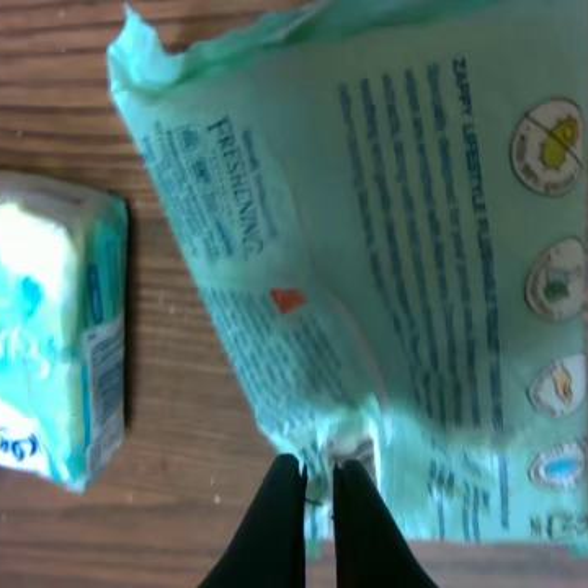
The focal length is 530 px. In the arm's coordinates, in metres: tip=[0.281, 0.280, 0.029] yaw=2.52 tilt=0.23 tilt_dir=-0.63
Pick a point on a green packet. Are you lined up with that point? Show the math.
Green packet: pixel (361, 133)
Spot straight below the gripper: (357, 419)
Offset right in the image ≈ -0.002 m
Offset up in the image ≈ 0.058 m
Image right, in the arm's axes = (cos(yaw), sin(yaw)) = (cos(2.52), sin(2.52)) = (-0.813, 0.582)
Image up, in the arm's axes = (-sin(yaw), cos(yaw)) = (-0.582, -0.813)
Move = offset right × image right + offset up × image up = -0.002 × (-0.813, 0.582) + 0.058 × (-0.582, -0.813) = (-0.032, -0.048) m
Goal = tip + move = (0.281, 0.280) + (-0.032, -0.048) = (0.249, 0.232) m
Distance to move = √((-0.032)² + (-0.048)²) = 0.058 m
Lined up (within 0.02 m)? 0.058 ≥ 0.02, so no
